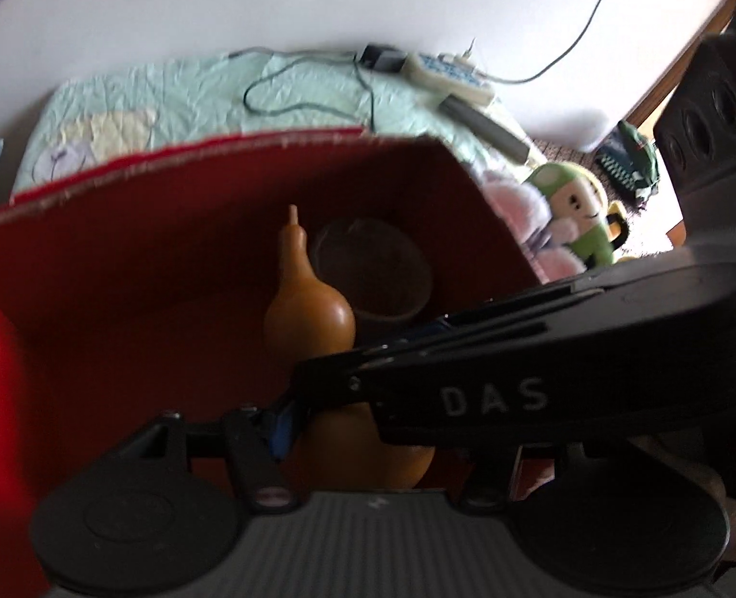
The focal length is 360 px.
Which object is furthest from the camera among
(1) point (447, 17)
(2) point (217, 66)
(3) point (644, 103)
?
(3) point (644, 103)

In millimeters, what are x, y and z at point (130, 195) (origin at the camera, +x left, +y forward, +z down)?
(106, 129, -46)

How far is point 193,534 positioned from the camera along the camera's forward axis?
45 millimetres

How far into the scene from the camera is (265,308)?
24.6cm

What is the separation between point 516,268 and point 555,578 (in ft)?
0.548

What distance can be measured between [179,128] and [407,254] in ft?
0.921

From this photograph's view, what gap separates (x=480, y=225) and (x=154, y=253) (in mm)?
185

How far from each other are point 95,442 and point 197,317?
11.3cm

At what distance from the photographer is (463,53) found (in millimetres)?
582

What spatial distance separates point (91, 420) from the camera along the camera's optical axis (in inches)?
6.58

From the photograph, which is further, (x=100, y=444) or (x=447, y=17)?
(x=447, y=17)

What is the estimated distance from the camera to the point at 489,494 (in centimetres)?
5.9

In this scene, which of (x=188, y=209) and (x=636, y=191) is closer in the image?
(x=188, y=209)

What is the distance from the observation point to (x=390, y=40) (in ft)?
1.674

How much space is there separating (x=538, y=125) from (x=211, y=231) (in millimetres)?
1029

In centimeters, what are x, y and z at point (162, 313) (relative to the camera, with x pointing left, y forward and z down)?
(14.1, 21.7, 0.9)

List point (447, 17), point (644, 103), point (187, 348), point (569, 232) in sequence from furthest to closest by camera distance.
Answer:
point (644, 103), point (447, 17), point (569, 232), point (187, 348)

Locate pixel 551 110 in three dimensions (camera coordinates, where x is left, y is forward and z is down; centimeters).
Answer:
(-53.1, 83.9, -55.5)

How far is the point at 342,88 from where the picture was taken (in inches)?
17.28

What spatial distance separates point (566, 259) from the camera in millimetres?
259

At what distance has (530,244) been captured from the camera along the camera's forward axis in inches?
9.96

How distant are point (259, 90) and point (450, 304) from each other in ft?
1.183

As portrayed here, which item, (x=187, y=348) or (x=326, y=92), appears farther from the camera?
(x=326, y=92)
